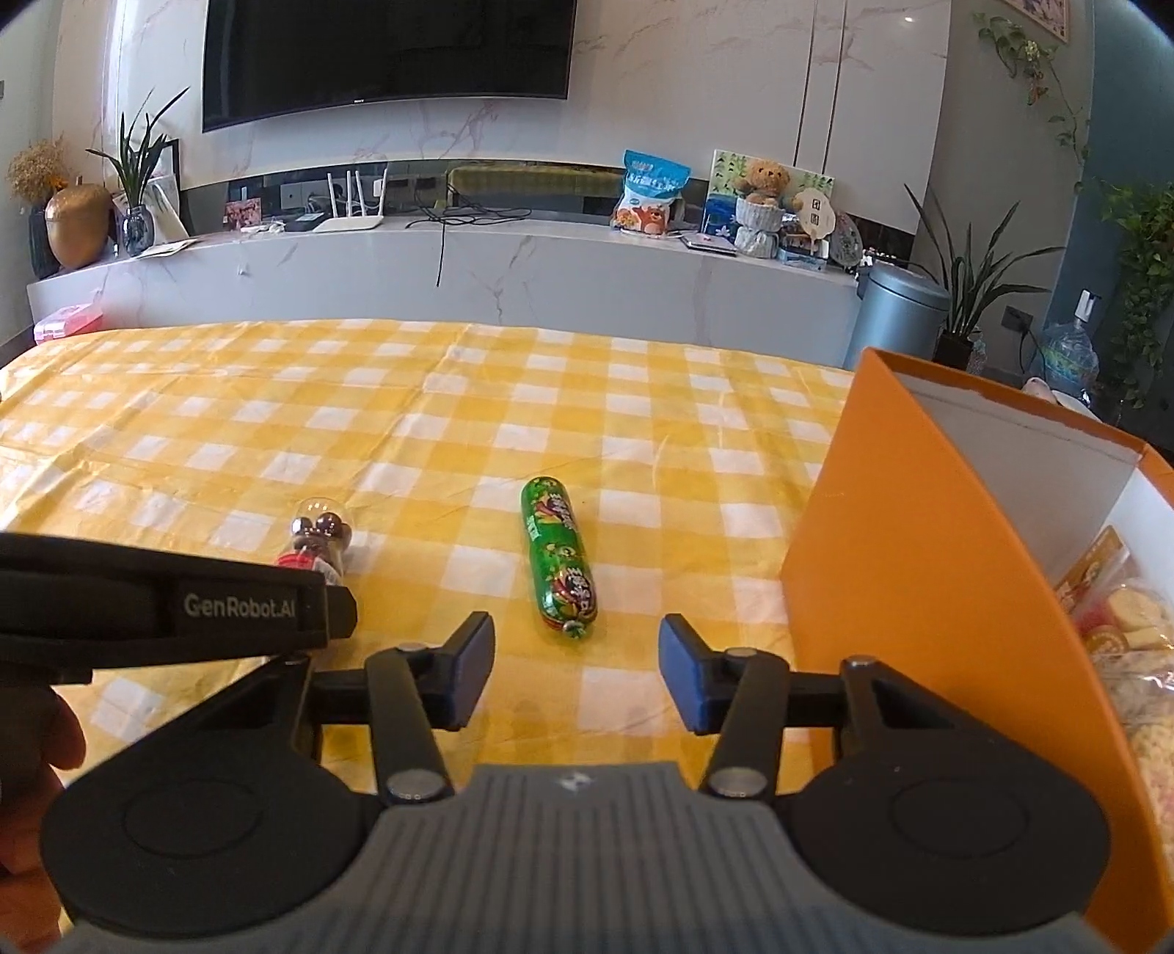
From the viewpoint of this photo, the green sausage located at <557, 561> is 20.9cm away.
The green sausage located at <557, 561> is approximately 2.2cm in width.
